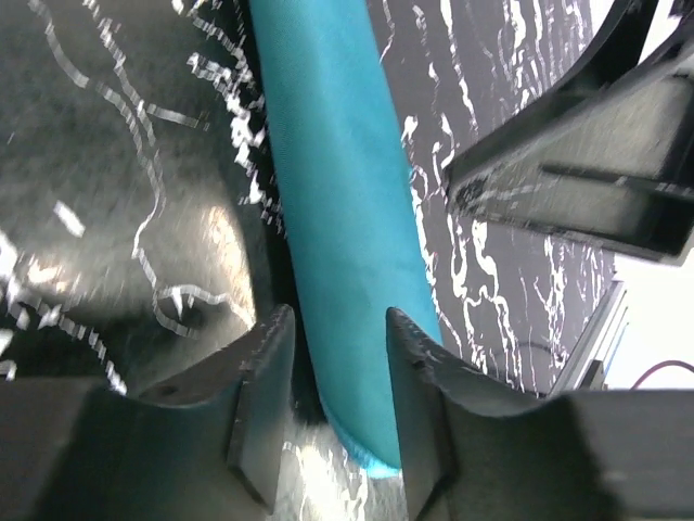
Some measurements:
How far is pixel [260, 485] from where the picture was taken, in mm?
82mm
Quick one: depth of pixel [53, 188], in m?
0.122m
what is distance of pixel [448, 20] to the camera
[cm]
28.1cm
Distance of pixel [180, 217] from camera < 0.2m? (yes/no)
yes
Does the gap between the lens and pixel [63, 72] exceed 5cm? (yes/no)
yes
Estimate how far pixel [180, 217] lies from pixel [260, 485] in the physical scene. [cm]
9.9cm
